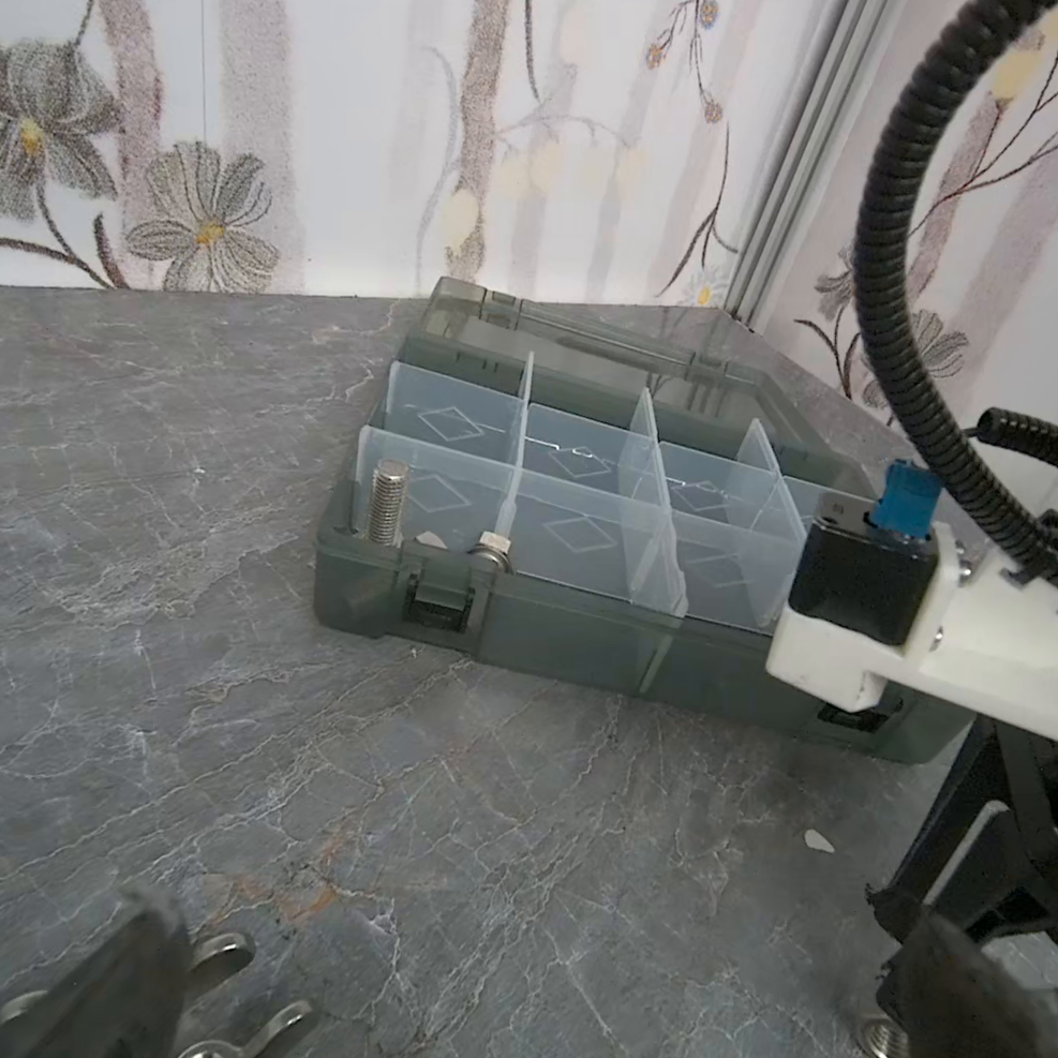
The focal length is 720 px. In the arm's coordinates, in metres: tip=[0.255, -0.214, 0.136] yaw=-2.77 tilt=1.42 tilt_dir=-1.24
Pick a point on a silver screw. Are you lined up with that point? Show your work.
Silver screw: pixel (392, 475)
Where the gripper would land if lowered straight down: below the picture
Offset right in the picture ~ -0.040 m
Offset up in the picture ~ 0.211 m
Picture right, in the arm's axes = (cos(yaw), sin(yaw)) = (cos(-2.77), sin(-2.77)) = (-0.932, -0.363)
Picture up, in the arm's axes = (-sin(yaw), cos(yaw)) = (0.363, -0.932)
Move = offset right * picture right + offset up * picture up = -0.040 * (-0.932, -0.363) + 0.211 * (0.363, -0.932) = (0.114, -0.182) m
Goal = tip + move = (0.255, -0.214) + (0.114, -0.182) = (0.369, -0.396) m
Length of the move = sqrt(0.114**2 + (-0.182)**2) = 0.215 m
Lined up (within 0.02 m)? 0.215 >= 0.02, so no
